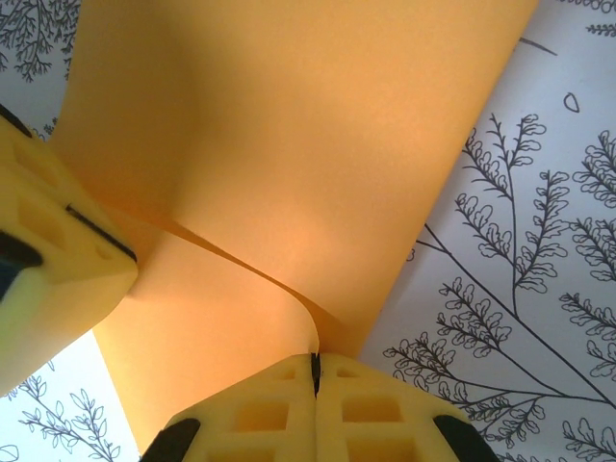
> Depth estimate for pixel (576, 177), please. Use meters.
0.079 m
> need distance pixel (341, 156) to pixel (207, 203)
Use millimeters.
35 mm
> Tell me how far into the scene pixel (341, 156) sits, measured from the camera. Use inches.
3.4 in
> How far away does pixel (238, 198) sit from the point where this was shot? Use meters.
0.092 m
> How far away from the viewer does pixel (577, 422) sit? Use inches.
3.3 in
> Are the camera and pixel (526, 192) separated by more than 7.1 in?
no
